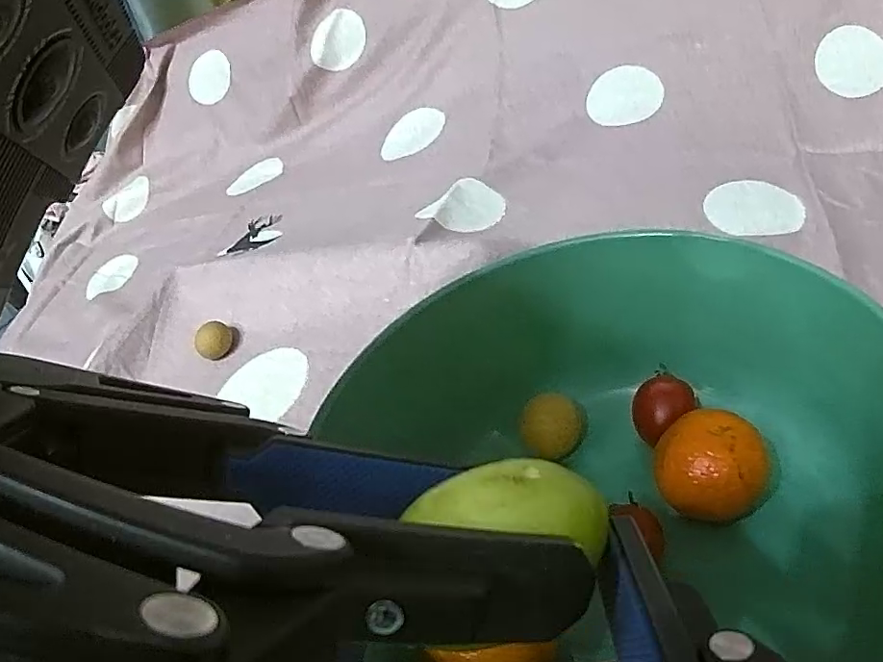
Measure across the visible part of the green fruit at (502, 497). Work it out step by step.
True size ≈ 3.2 cm
Edges: (440, 483), (608, 521)
Size in the image = √((608 − 440)² + (521 − 483)²) = 172 px
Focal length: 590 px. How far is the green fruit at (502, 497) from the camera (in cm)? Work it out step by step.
Depth = focal length × true size / size in the image = 590 × 3.2 / 172 = 11.0 cm
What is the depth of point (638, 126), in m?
0.440
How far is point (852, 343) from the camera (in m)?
0.180
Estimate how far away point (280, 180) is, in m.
0.567
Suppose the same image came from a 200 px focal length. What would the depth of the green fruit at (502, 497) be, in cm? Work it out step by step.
Depth = focal length × true size / size in the image = 200 × 3.2 / 172 = 3.7 cm
